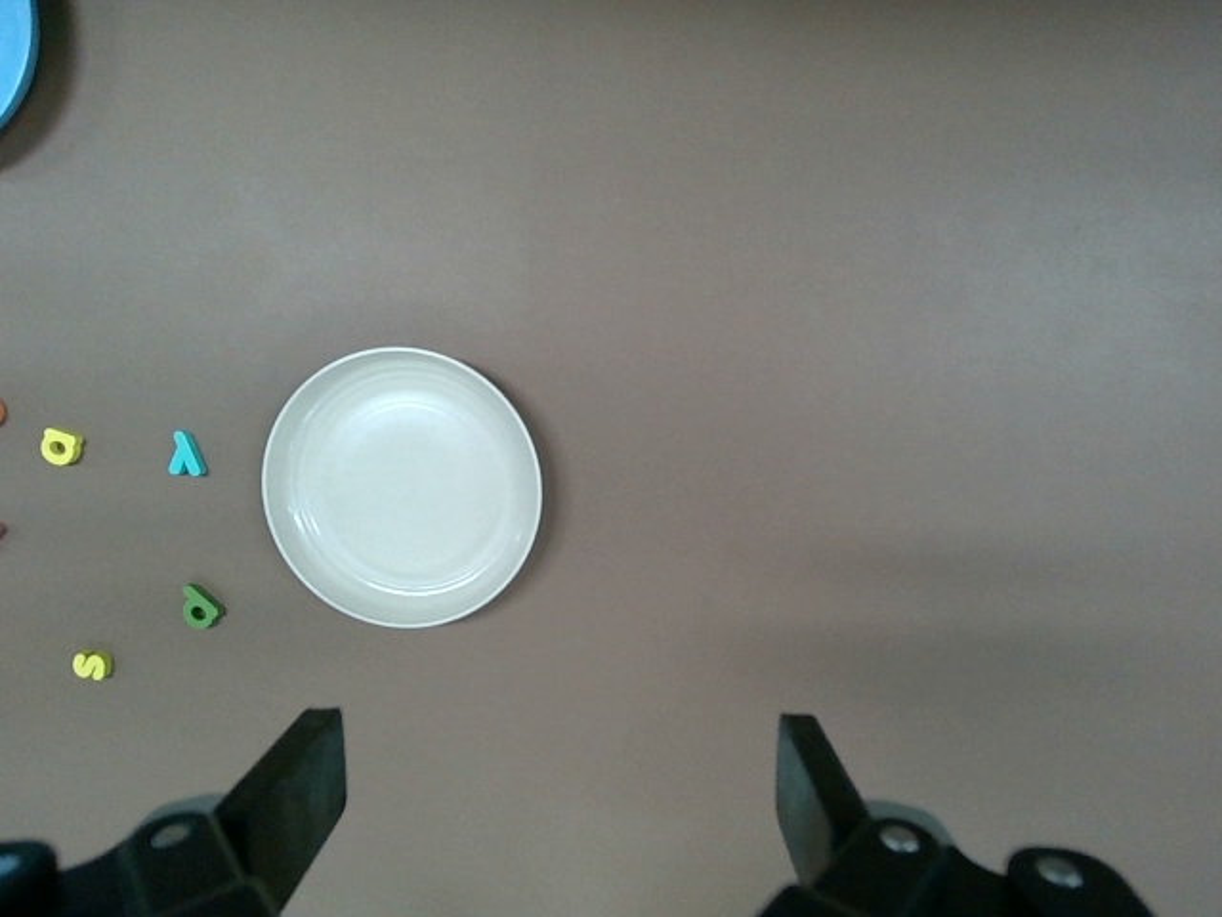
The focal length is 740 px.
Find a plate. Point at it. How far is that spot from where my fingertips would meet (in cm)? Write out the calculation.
Where the fingertips would meet: pixel (567, 730), depth ≈ 16.4 cm
Plate: pixel (401, 463), depth ≈ 53.3 cm
Ahead = object depth − fingertip depth = 53.3 − 16.4 = 36.9 cm
Right of the fingertips ≈ -14.3 cm
Down from the fingertips ≈ -5.8 cm
Distance = √(ahead² + right² + down²) = √(36.9² + (-14.3)² + (-5.8)²) = 40.0 cm
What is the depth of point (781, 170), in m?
0.501
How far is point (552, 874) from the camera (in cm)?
56.9
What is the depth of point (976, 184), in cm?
49.7
